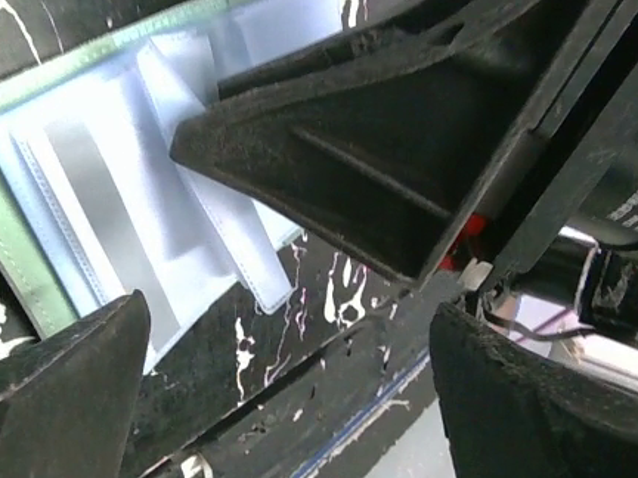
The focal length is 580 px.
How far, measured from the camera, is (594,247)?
49.4 cm

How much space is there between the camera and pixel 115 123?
16.1 centimetres

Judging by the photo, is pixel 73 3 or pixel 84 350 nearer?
pixel 84 350

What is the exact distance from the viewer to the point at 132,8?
6.44 inches

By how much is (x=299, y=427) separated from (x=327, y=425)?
3.2 centimetres

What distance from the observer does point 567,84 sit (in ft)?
0.424

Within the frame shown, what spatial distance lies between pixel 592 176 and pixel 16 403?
0.131m

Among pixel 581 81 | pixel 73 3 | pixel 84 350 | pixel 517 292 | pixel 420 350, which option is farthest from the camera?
pixel 517 292

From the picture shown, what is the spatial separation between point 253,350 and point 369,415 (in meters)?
0.148

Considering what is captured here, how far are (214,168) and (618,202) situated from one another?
10.9cm

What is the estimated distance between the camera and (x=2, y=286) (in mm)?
154

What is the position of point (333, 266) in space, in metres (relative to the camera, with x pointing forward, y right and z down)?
(0.291, 0.007, 0.014)

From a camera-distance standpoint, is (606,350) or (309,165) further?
(606,350)

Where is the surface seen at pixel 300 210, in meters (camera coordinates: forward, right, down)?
(0.160, -0.005, -0.008)

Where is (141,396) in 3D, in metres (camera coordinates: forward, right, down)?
(0.206, -0.064, 0.057)

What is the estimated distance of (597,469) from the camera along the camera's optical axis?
0.067 metres

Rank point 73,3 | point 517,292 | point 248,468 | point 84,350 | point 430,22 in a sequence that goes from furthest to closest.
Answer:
point 517,292 > point 248,468 > point 430,22 > point 73,3 > point 84,350

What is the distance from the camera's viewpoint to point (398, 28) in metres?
0.174

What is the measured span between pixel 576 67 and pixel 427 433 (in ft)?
1.316

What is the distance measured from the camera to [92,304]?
17.3 centimetres

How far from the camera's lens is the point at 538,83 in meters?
0.130
